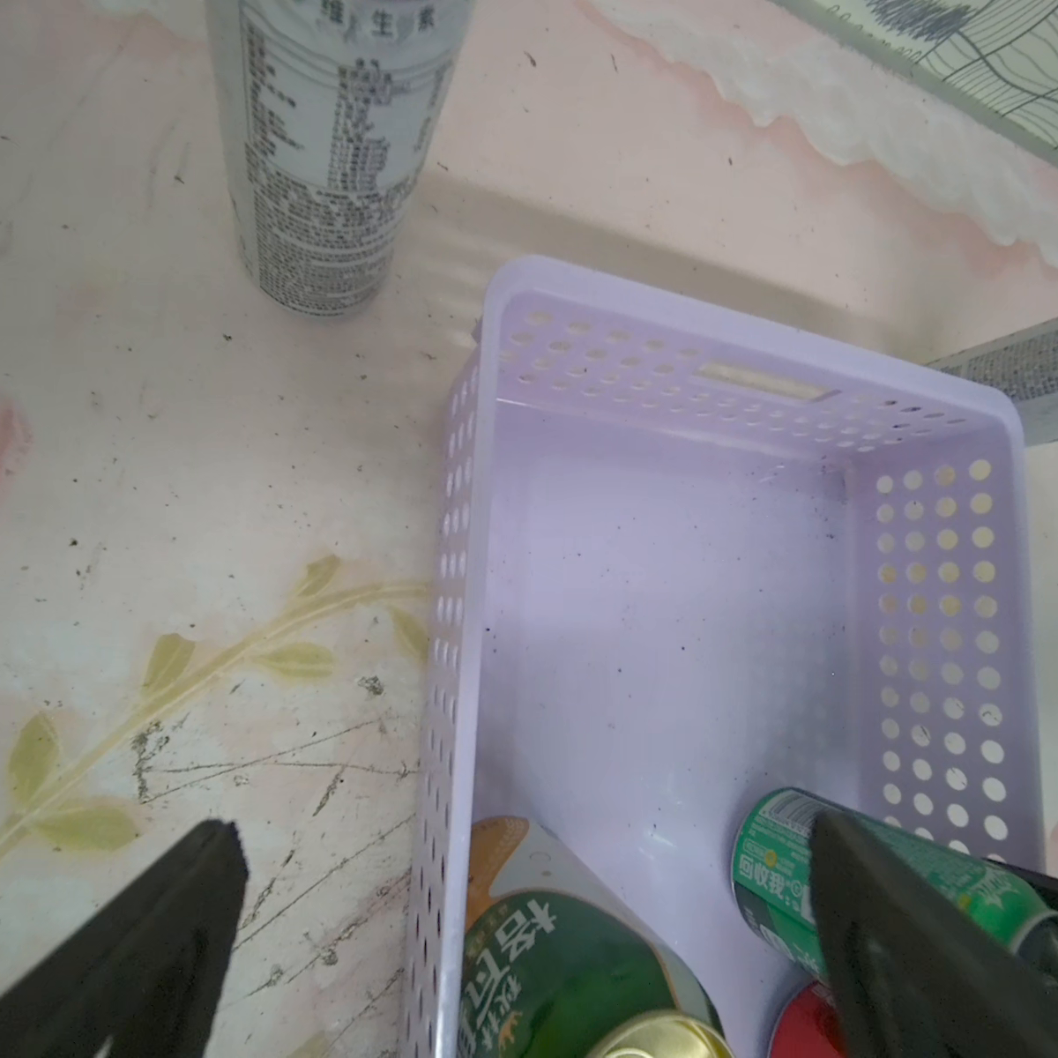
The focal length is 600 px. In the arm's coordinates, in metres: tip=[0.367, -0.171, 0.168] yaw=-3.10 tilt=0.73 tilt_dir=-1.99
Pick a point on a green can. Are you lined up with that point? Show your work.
Green can: pixel (778, 880)
Where the gripper would land if lowered vertically: (382, 720)
Offset right in the picture ≈ 0.161 m
Offset up in the picture ≈ -0.066 m
Picture right, in the arm's axes = (cos(yaw), sin(yaw)) = (cos(-3.10), sin(-3.10)) = (-0.999, -0.042)
Picture up, in the arm's axes = (-sin(yaw), cos(yaw)) = (0.042, -0.999)
Move = offset right · picture right + offset up · picture up = 0.161 · (-0.999, -0.042) + (-0.066) · (0.042, -0.999) = (-0.164, 0.059) m
Target = tip + move = (0.367, -0.171) + (-0.164, 0.059) = (0.203, -0.112) m
Length of the move = √((-0.164)² + 0.059²) = 0.174 m
Lined up (within 0.02 m)? 0.174 ≥ 0.02, so no
